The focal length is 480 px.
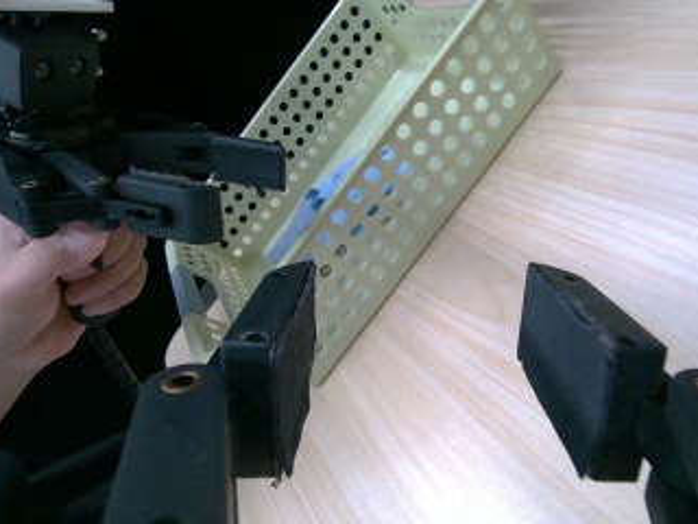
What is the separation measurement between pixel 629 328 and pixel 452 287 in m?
0.21

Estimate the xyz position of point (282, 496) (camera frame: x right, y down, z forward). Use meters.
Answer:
(-0.042, 0.149, 0.302)

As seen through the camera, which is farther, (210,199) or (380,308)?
(380,308)

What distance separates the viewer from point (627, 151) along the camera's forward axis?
9.29 inches

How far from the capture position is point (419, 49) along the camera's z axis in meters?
0.43

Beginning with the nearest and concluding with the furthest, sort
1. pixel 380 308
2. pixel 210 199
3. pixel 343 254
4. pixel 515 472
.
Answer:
pixel 210 199 < pixel 515 472 < pixel 343 254 < pixel 380 308

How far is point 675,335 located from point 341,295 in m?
0.17

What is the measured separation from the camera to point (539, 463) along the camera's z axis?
0.20 m

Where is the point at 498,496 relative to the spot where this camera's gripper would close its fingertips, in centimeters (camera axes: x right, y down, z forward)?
(5.1, 9.7, 9.3)

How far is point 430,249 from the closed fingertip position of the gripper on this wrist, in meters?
0.20

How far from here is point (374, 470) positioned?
0.850 feet

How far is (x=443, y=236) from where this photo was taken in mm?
304

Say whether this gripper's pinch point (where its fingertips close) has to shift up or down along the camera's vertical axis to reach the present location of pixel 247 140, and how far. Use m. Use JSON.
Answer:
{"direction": "up", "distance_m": 0.068}

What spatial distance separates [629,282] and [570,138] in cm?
10.2

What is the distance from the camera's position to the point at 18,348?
0.851 feet

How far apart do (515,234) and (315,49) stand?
264 millimetres

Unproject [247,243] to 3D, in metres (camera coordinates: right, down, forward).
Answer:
(-0.095, -0.018, 0.455)

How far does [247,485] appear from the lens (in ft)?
1.09

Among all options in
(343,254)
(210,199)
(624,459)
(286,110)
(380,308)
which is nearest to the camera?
(624,459)

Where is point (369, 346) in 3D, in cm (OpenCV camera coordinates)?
(1.4, 5.4, 30.8)

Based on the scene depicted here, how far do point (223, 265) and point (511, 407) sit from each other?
30.0 cm

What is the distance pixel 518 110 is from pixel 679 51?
88 millimetres

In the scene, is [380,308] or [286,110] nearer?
[380,308]

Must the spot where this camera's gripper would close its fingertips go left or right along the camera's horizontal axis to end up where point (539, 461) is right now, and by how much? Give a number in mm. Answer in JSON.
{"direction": "right", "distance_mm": 67}

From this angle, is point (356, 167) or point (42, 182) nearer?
point (42, 182)

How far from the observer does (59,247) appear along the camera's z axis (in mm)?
216

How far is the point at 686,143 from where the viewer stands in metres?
0.21
